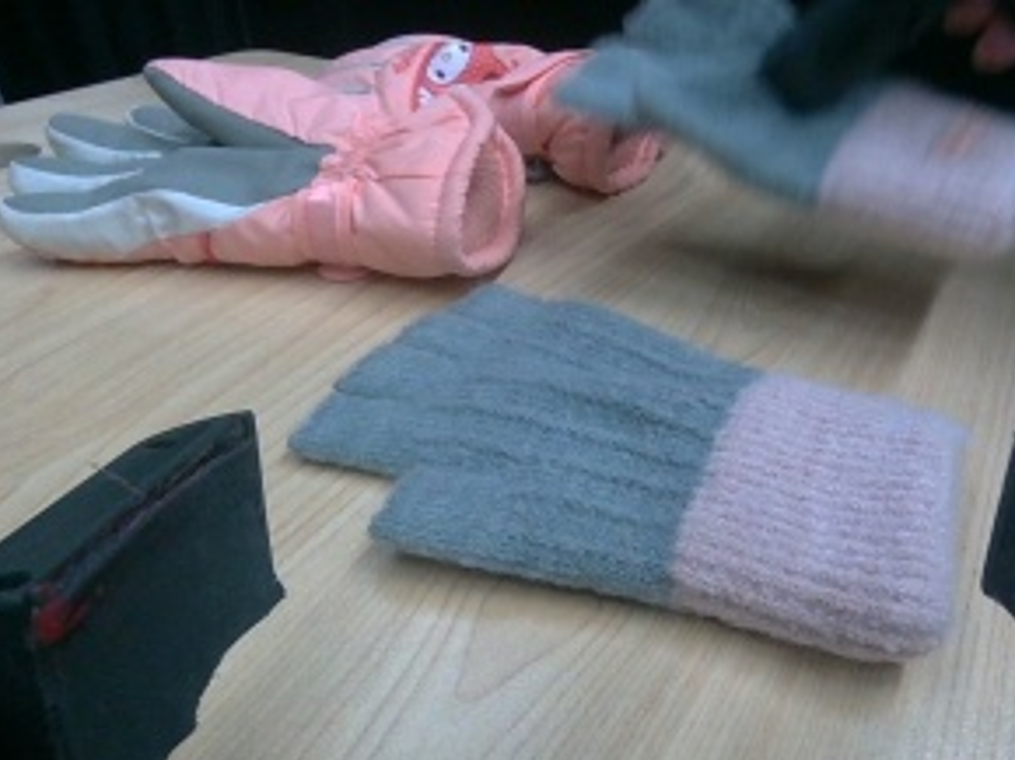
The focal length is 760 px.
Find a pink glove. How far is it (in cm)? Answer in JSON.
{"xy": [600, 155], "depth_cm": 32.0}
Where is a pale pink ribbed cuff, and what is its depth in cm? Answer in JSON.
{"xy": [817, 548], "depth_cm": 14.7}
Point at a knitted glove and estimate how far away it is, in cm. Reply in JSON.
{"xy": [624, 467], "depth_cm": 17.4}
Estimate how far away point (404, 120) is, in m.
0.278
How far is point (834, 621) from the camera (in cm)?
14.1
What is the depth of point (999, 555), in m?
0.092
